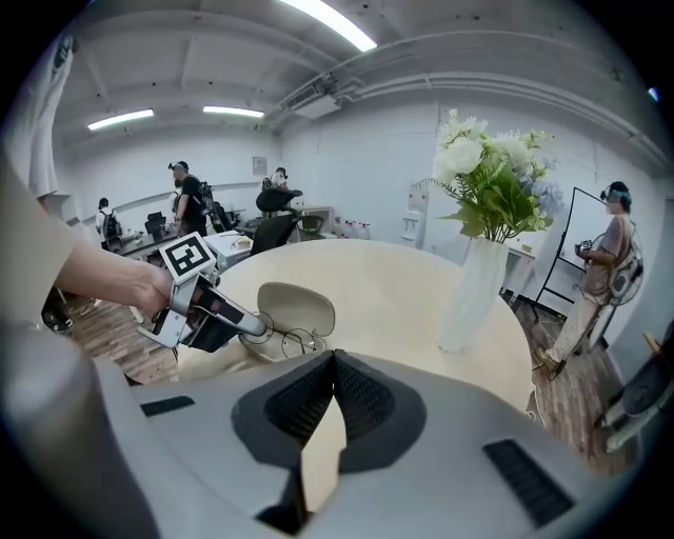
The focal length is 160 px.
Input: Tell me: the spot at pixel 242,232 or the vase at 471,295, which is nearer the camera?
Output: vase at 471,295
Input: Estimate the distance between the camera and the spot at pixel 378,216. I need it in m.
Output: 2.76
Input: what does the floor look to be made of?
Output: It looks like wood or wood-effect planks.
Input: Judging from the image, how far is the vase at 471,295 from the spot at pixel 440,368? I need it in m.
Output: 0.14
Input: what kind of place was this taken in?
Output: It's an indoor office or lab-like room with white walls and ceiling strip lights.
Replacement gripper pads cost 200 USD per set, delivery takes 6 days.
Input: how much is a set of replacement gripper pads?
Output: 200 USD
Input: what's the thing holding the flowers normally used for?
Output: It's a vase, used for holding and displaying flowers in water.
